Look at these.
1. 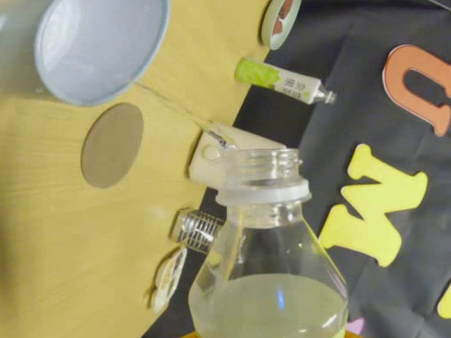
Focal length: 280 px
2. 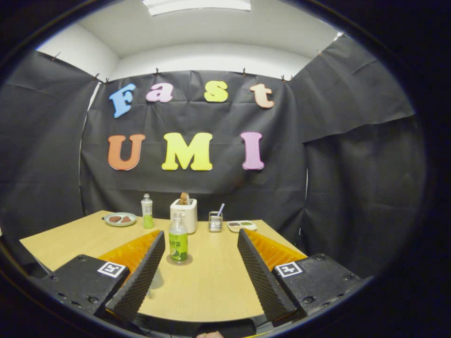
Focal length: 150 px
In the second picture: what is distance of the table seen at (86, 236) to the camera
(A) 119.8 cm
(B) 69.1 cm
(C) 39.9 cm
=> (C)
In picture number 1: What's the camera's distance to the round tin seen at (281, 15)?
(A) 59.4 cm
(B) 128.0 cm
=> (A)
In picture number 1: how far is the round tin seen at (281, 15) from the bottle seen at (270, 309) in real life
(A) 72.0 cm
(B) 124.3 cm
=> (A)
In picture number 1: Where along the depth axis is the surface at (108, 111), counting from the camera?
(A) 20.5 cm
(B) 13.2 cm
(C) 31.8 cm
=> (C)
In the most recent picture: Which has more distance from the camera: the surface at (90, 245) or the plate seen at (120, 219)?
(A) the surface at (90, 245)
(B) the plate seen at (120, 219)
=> (B)
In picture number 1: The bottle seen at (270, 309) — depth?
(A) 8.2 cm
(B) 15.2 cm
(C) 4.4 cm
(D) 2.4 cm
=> (A)
